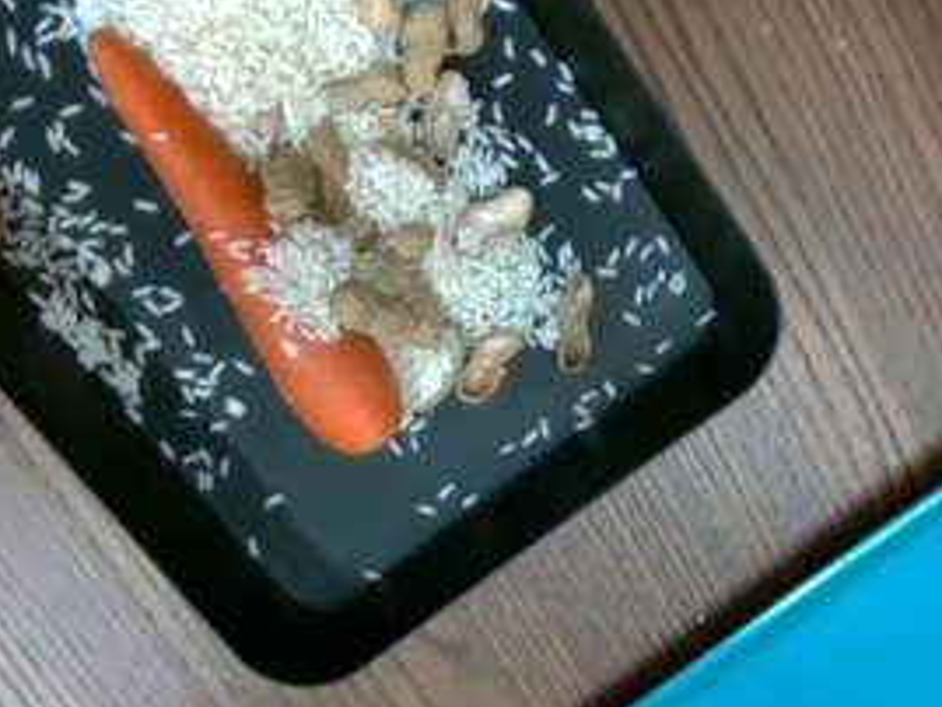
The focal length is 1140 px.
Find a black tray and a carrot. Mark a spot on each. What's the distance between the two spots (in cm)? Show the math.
Black tray: pixel (320, 547), depth ≈ 36.3 cm
Carrot: pixel (334, 372), depth ≈ 32.3 cm
Offset across the image ≈ 5.2 cm
Depth offset = 36.3 - 32.3 = 4.0 cm
Total distance = √(offset across the image² + depth offset²) = √(5.2² + 4.0²) = 6.6 cm
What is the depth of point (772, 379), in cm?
36.3
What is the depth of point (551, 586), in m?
0.376
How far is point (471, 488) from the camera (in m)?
0.361
